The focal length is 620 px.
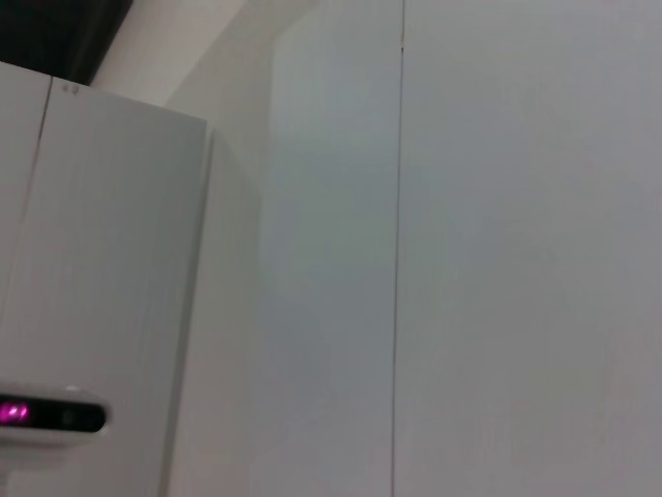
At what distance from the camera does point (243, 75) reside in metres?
1.399

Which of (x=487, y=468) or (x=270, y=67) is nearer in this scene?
(x=487, y=468)

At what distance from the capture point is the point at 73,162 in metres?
1.423

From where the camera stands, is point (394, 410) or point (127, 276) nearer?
point (394, 410)

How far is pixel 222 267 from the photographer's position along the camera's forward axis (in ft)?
4.344

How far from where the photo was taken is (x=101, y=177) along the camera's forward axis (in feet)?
4.738

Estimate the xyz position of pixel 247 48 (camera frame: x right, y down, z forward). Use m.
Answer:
(-0.202, -0.454, 1.409)

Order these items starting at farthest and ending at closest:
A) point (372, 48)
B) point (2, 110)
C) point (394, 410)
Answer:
point (2, 110)
point (372, 48)
point (394, 410)

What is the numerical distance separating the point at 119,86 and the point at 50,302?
1427mm

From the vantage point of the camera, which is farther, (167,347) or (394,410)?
(167,347)

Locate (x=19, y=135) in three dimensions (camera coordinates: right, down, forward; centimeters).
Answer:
(-69.7, -25.3, 138.2)

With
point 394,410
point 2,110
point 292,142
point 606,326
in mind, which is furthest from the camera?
point 2,110

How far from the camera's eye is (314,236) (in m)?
0.998

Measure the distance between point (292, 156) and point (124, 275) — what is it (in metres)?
0.558

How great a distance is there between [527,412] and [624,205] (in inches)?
8.31

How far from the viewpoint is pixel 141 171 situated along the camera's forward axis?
1484 millimetres

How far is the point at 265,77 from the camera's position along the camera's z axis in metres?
1.290

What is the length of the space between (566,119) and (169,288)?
107.2cm

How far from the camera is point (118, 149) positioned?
147.1 centimetres

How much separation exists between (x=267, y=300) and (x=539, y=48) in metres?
0.634

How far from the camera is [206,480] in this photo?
1.214 meters

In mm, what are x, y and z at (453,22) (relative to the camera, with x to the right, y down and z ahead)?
(145, -287, 792)

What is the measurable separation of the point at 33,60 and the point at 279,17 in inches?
108.53
